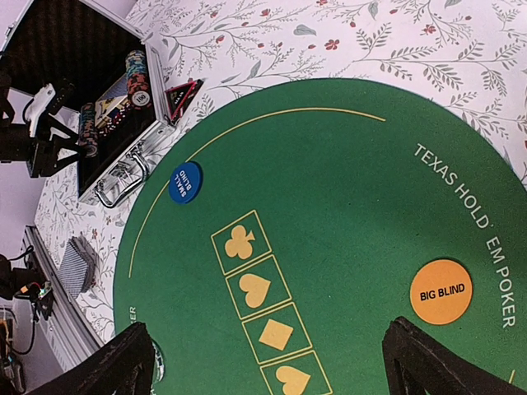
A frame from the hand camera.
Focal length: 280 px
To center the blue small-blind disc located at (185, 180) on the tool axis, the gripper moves 8.9 cm left and 2.7 cm down.
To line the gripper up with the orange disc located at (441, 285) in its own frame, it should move 12.8 cm right and 4.5 cm down.
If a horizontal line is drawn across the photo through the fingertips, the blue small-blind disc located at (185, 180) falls above it.
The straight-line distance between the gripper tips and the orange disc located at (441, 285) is 14.9 cm.
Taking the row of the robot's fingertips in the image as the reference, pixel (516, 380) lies below it.
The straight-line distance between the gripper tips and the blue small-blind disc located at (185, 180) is 24.1 cm.
